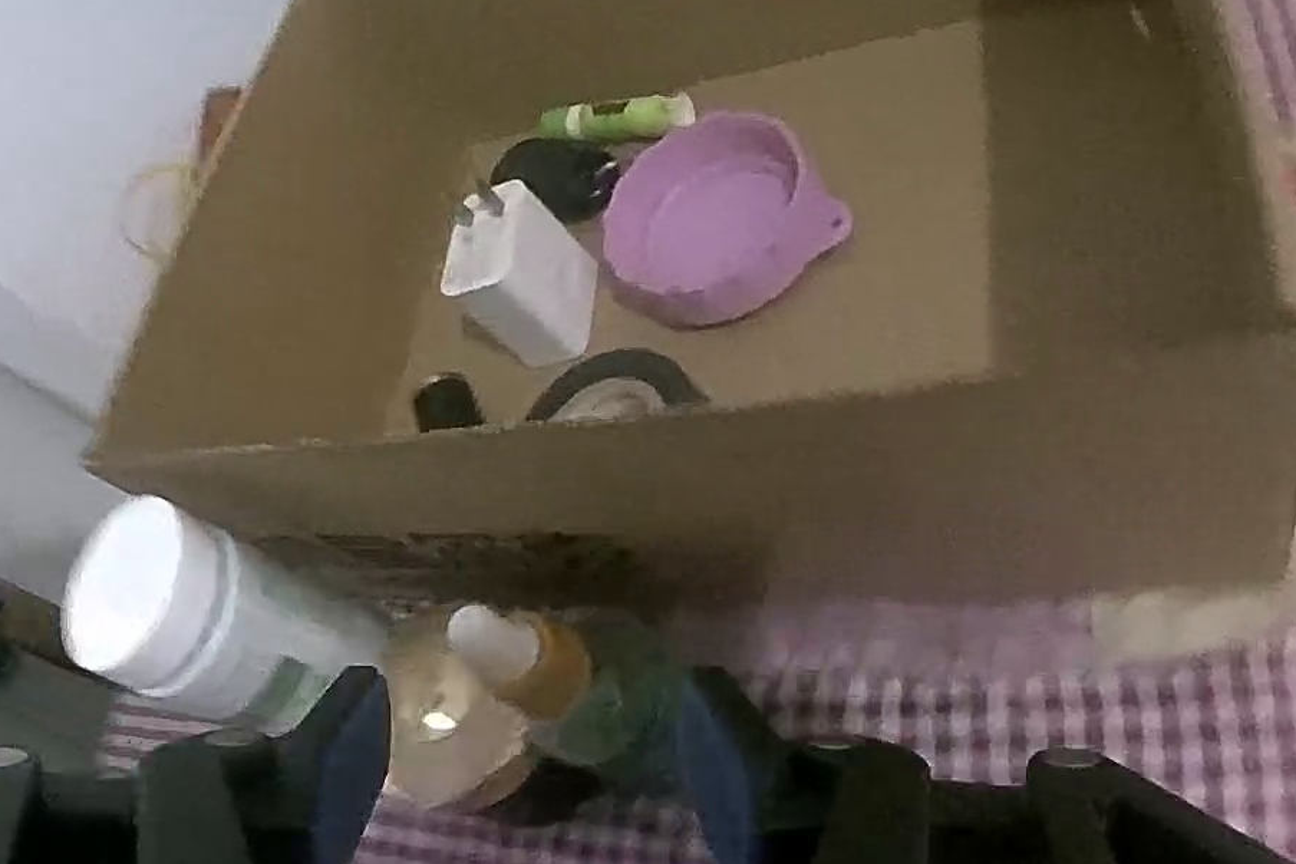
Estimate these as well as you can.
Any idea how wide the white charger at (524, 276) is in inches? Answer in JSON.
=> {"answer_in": 1.8}
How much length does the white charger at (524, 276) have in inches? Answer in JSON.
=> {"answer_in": 2.5}
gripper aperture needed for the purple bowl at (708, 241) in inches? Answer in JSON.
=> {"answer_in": 2.9}
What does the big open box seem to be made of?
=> Cardboard
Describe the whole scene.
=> An open brown box holds a few small things, including a purple dish, a white plug adapter and a green tube. In front of it, a white container and some other items sit near the dark jaws of a gripper. A checkered pink and purple cloth lies underneath, and a pale wall is visible at the left.
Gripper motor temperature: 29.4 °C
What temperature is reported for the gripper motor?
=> 29.4 °C
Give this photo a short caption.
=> Gripper beside a box of small items
